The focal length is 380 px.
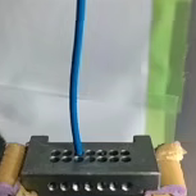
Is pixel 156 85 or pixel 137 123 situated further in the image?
pixel 137 123

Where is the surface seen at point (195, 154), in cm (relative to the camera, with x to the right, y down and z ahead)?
(12.9, 7.5, 51.7)

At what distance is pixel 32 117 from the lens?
59.9 cm

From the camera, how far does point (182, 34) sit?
423 mm

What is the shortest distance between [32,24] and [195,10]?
20.4 cm

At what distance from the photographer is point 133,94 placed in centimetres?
49.1

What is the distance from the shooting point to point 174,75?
456 mm

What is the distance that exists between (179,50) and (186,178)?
0.671ft

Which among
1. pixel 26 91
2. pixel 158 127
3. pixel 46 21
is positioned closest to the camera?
pixel 46 21

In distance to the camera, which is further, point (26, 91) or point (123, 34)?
point (26, 91)

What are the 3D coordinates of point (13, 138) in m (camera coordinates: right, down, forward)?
(-0.144, 0.070, 0.652)

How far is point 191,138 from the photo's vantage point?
0.503 m

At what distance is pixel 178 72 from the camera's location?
452 mm

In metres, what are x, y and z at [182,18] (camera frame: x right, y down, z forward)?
(0.089, -0.084, 0.413)

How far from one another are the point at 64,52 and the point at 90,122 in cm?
11.1

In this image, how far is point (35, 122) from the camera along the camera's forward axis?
60.1 cm

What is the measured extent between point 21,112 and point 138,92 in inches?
8.37

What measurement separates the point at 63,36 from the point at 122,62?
8.1cm

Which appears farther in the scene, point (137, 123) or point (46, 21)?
point (137, 123)

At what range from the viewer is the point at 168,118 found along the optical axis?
495mm

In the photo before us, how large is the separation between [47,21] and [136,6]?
11.7 centimetres

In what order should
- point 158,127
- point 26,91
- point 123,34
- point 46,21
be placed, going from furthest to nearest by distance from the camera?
1. point 26,91
2. point 158,127
3. point 46,21
4. point 123,34

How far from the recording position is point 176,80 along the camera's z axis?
1.507 ft
